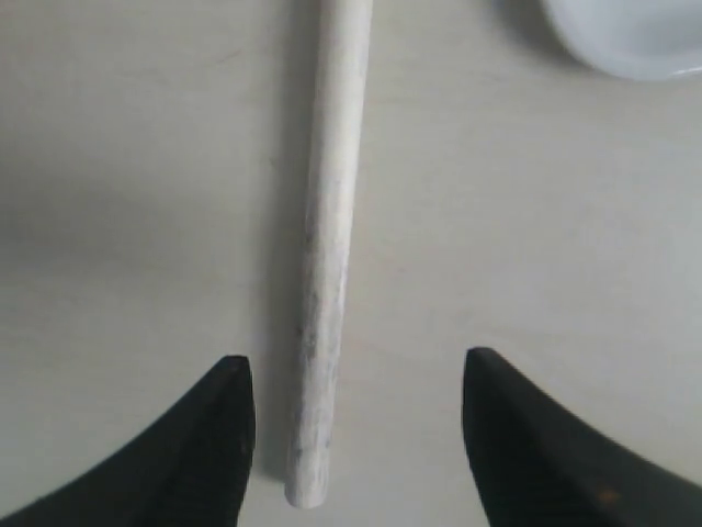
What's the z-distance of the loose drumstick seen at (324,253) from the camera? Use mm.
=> The loose drumstick seen at (324,253) sits 172 mm from the camera.
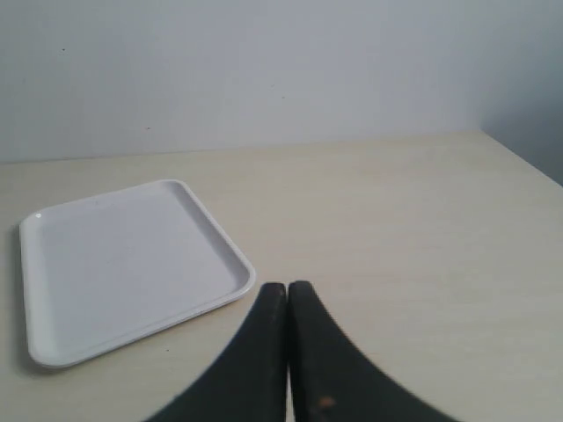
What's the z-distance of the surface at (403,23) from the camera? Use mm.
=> The surface at (403,23) sits 629 mm from the camera.
